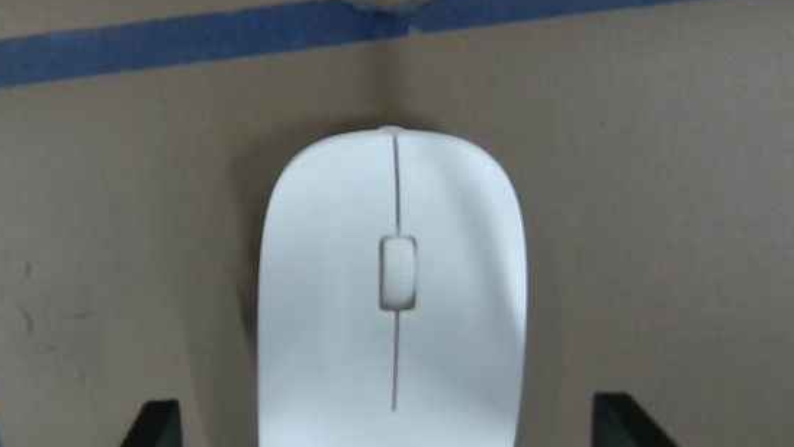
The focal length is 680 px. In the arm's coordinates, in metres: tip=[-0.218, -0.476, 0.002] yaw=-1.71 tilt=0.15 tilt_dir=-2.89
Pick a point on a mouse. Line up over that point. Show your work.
Mouse: pixel (392, 330)
Where the gripper would land: (382, 411)
Error right in the picture ≈ 0.001 m
Error up in the picture ≈ 0.026 m
Picture right, in the arm's axes = (cos(yaw), sin(yaw)) = (cos(-1.71), sin(-1.71)) = (-0.139, -0.990)
Picture up, in the arm's axes = (-sin(yaw), cos(yaw)) = (0.990, -0.139)
Move = error right × picture right + error up × picture up = 0.001 × (-0.139, -0.990) + 0.026 × (0.990, -0.139) = (0.026, -0.005) m
New position = tip + move = (-0.218, -0.476) + (0.026, -0.005) = (-0.192, -0.481) m
Length of the move = √(0.026² + (-0.005)²) = 0.026 m
Lined up to begin with (within 0.02 m)? 0.026 ≥ 0.02, so no
